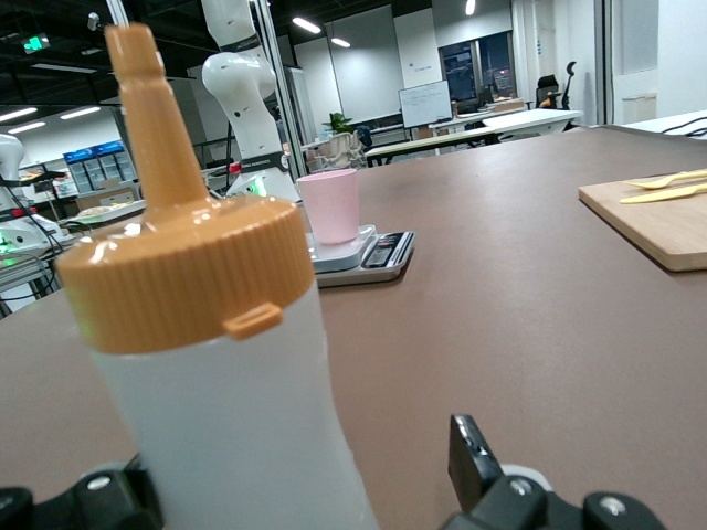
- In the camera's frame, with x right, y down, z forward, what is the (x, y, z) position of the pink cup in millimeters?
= (-31, -87, 509)
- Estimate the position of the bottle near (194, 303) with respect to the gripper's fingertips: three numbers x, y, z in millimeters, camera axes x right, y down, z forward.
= (-17, -53, -89)
